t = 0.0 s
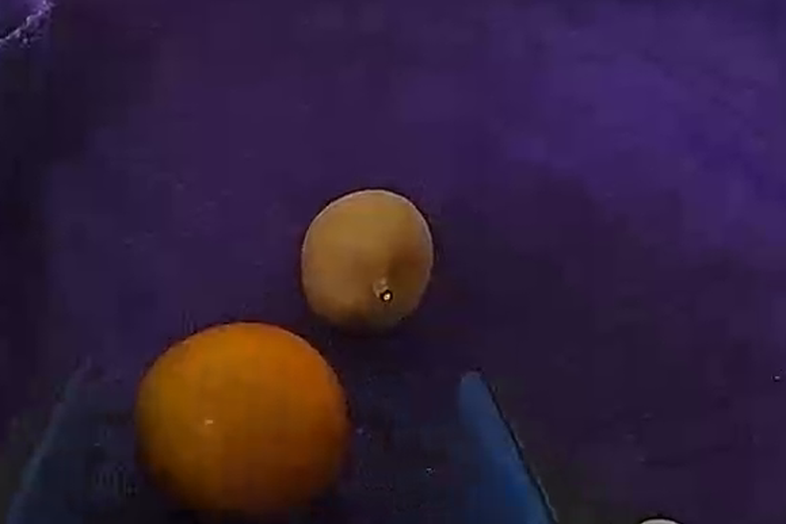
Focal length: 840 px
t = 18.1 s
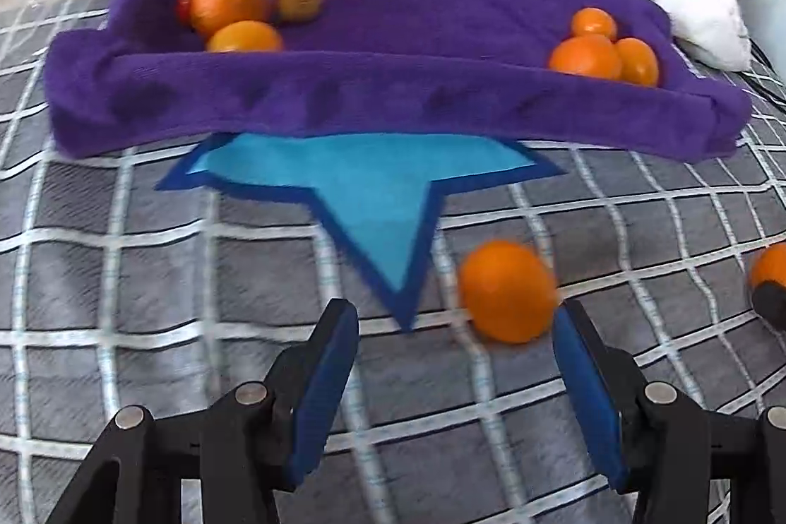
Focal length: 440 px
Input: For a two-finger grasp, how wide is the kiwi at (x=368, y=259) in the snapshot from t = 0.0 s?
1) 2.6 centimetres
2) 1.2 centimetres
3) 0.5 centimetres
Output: 1)
